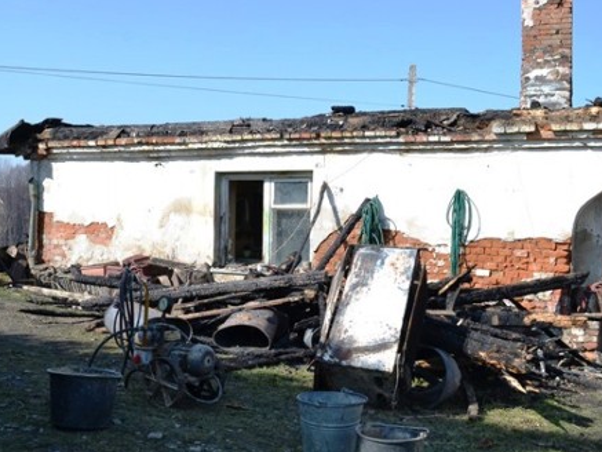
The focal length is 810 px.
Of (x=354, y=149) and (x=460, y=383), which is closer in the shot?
(x=460, y=383)

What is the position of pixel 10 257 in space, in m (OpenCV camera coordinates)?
(-5.97, 0.63, 16.28)

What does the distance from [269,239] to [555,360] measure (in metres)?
5.21

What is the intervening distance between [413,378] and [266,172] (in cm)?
542

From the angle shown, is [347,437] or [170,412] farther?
[170,412]

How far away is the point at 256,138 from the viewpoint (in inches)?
515

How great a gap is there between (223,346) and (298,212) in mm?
3567

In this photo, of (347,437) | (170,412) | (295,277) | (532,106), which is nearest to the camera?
(347,437)

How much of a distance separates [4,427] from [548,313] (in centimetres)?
760

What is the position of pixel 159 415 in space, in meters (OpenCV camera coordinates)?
(-1.25, 1.66, 7.00)

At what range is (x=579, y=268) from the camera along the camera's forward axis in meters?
11.7

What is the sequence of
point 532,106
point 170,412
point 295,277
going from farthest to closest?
point 532,106
point 295,277
point 170,412

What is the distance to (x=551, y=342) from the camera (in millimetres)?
9695

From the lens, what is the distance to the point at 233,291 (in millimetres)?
10674

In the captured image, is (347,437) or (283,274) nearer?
(347,437)

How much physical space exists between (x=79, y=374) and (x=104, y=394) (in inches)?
10.4

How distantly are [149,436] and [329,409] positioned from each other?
1576 millimetres

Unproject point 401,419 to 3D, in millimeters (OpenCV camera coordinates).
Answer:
(950, 1832, 7649)

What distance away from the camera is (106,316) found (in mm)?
10467

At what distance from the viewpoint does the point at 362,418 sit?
24.7ft

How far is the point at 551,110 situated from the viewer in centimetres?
1135

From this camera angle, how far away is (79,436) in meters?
6.13

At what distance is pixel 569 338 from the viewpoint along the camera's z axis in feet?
36.3
